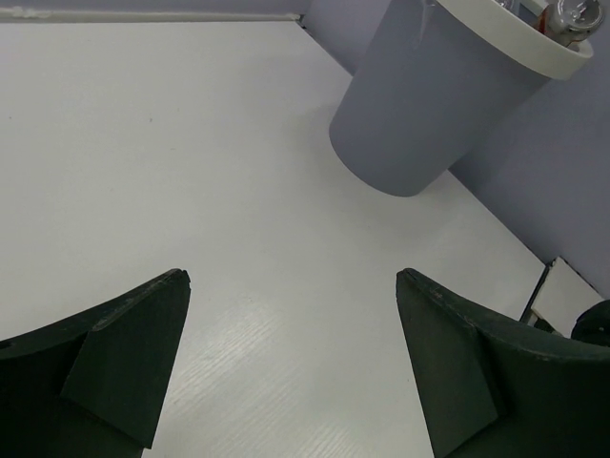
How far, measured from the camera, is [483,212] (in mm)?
673

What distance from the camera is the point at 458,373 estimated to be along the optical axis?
0.09 meters

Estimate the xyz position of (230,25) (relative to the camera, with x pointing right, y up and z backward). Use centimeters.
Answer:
(-14.1, 38.0, -67.3)

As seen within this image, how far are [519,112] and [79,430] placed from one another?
0.75m

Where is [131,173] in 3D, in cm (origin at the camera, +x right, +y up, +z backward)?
(-18.9, 6.6, -39.8)

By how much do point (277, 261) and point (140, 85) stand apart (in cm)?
30.0

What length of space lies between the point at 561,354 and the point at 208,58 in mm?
631

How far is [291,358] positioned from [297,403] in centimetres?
4.0

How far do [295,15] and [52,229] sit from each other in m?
0.71

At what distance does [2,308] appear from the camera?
0.28 metres

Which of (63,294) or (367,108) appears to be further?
(367,108)

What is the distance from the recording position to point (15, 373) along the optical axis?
0.202ft

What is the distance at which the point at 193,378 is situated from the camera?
30.8cm

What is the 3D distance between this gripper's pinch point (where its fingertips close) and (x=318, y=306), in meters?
0.26

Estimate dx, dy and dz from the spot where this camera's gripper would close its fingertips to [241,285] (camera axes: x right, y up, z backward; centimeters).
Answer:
(-6.1, -3.6, -22.7)

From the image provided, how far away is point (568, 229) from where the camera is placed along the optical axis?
66.2 cm

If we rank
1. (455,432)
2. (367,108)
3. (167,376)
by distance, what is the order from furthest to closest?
(367,108)
(167,376)
(455,432)

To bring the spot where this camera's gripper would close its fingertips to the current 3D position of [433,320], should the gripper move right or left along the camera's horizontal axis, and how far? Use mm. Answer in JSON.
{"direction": "right", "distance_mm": 43}

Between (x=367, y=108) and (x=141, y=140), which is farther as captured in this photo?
(x=367, y=108)

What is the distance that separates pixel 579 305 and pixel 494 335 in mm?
689

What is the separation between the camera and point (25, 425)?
2.56 inches

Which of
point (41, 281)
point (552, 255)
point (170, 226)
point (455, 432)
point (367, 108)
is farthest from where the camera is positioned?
point (552, 255)

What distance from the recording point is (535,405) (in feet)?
0.20

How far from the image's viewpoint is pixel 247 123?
1.734 ft

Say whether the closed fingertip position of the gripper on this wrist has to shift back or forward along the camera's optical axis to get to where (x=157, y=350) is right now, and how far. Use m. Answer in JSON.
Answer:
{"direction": "back", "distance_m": 0.030}

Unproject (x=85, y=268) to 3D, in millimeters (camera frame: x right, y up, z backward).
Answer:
(-193, -30, -321)

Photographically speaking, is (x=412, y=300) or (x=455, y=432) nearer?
(x=455, y=432)
